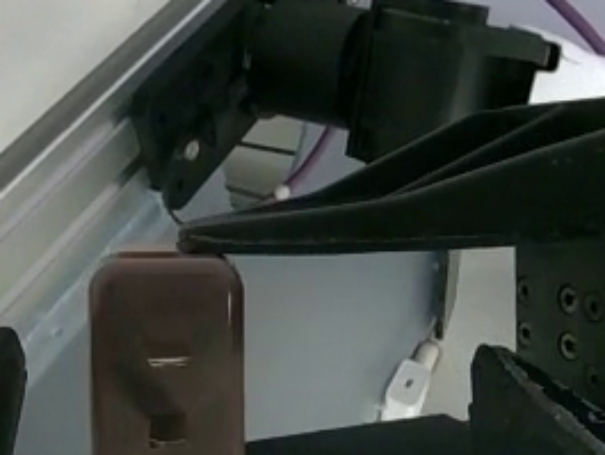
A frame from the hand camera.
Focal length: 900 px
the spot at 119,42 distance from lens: 39.2 centimetres
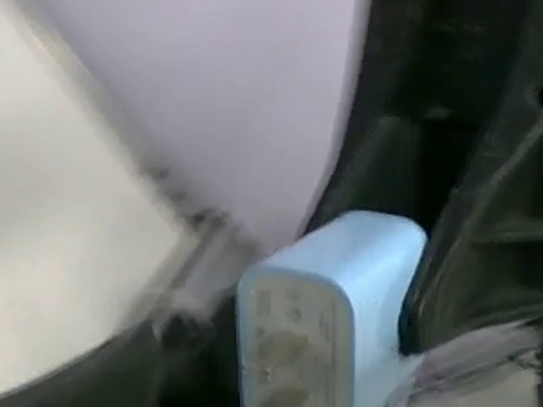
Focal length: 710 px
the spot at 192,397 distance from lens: 51.3 centimetres
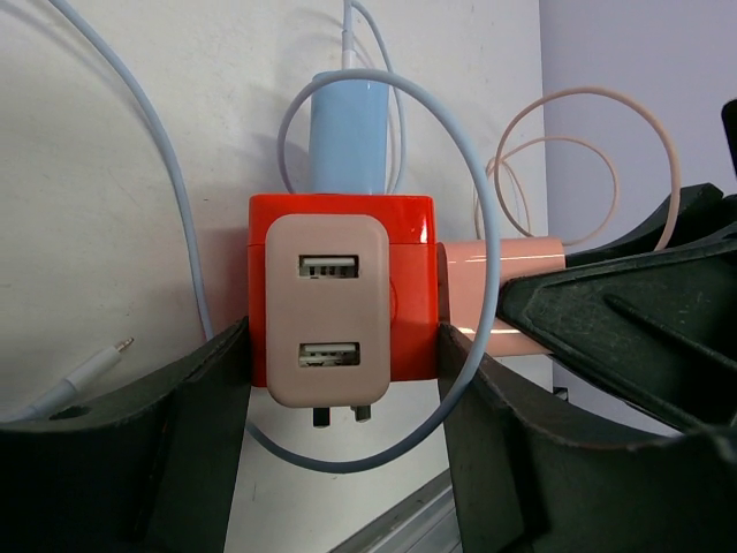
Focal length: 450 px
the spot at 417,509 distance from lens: 29.2 centimetres
